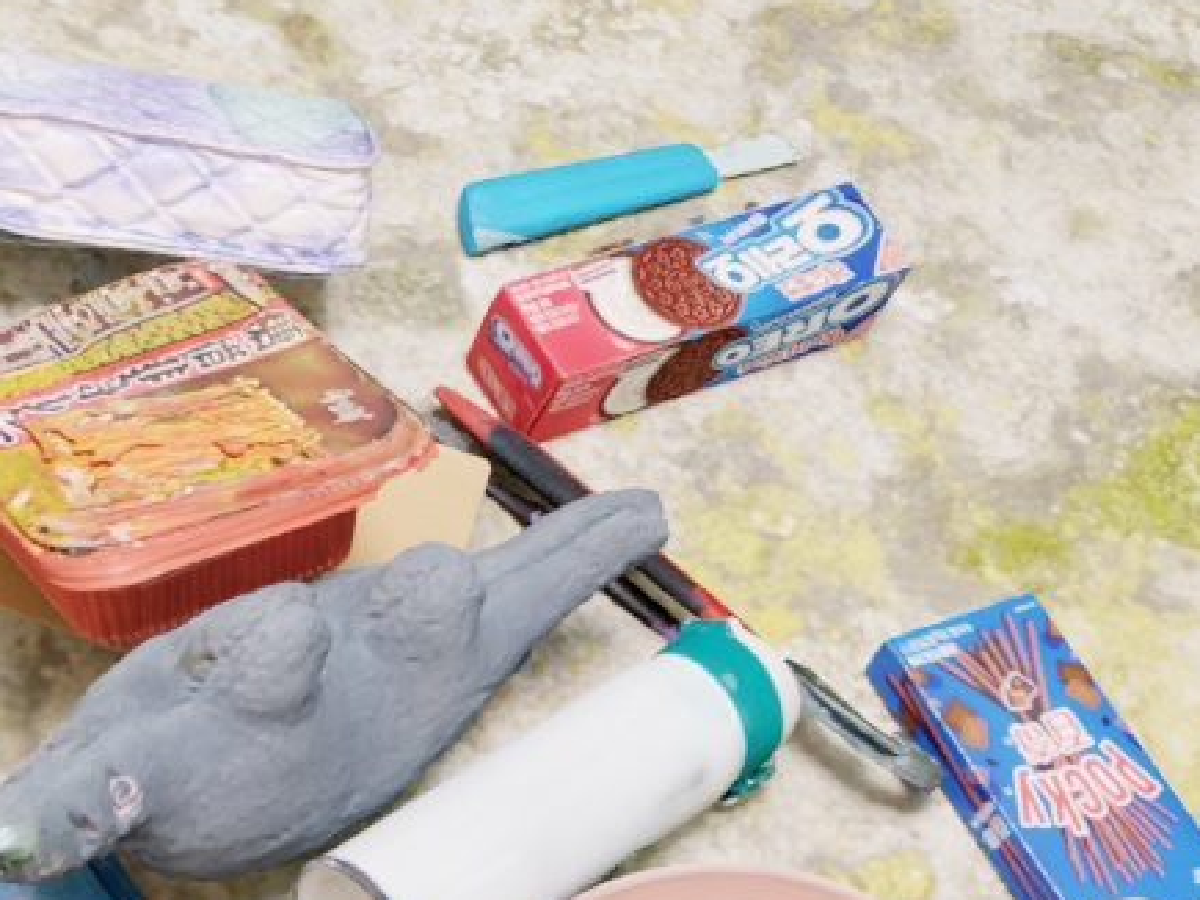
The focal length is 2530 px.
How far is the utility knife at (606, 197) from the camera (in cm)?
121.2
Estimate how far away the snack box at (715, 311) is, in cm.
114.7
